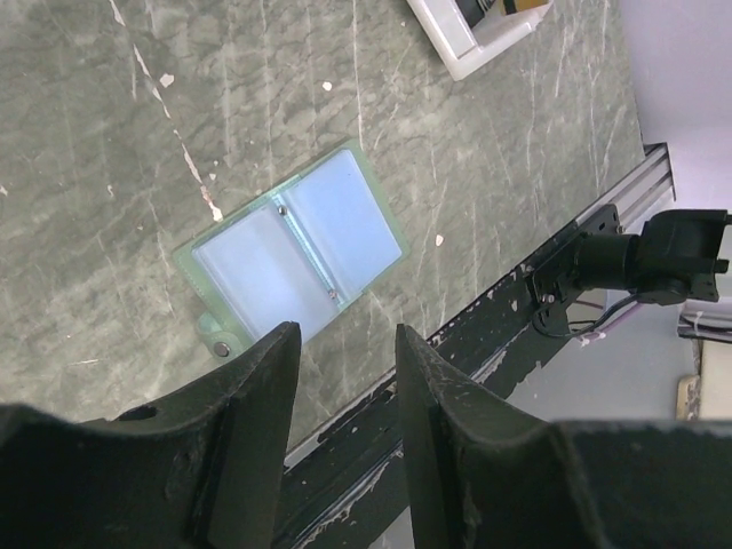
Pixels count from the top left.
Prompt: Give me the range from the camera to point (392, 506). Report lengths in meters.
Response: 0.377 m.

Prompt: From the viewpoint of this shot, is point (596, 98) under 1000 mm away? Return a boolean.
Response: True

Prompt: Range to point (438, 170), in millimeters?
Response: 396 mm.

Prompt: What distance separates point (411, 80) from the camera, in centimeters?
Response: 37.3 cm.

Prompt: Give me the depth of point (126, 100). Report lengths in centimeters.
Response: 25.1 cm.

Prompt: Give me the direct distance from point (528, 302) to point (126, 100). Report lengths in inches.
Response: 16.1 in.

